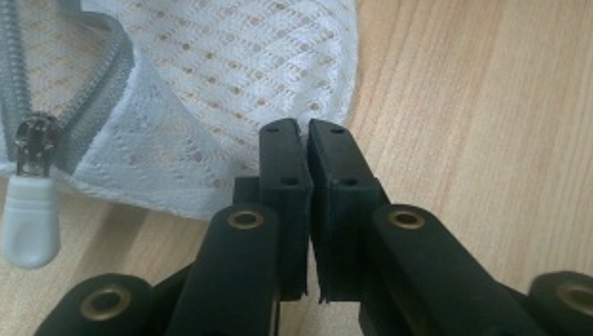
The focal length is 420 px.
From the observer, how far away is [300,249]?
3.11 inches

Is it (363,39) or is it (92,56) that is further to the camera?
(363,39)

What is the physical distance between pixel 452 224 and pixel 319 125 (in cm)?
5.2

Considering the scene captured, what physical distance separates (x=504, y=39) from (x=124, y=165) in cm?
12.4

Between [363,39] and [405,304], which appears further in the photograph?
[363,39]

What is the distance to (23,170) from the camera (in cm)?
8.5

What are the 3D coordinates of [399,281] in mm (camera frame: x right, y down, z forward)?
(15, 17, 62)

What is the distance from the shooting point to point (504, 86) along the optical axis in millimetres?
135

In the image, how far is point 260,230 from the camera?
0.225 feet

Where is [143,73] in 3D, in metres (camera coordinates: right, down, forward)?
(-0.037, -0.023, 0.100)

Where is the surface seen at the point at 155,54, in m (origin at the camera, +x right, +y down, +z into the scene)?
(-0.037, -0.030, 0.107)

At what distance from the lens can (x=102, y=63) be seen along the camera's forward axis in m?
0.099

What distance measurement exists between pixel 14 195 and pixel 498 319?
8.8 centimetres

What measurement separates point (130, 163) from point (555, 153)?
125mm

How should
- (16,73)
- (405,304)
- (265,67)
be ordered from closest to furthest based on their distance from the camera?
(405,304)
(16,73)
(265,67)

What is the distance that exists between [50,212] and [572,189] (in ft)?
0.473

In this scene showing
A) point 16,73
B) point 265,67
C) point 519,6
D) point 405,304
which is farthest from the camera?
point 519,6

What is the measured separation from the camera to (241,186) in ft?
0.284

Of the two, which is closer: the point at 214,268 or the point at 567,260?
the point at 214,268

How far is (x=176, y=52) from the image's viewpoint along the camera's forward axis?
114 mm

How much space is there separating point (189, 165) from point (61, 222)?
0.116 ft

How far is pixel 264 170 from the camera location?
3.19 inches

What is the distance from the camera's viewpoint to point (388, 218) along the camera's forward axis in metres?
0.071
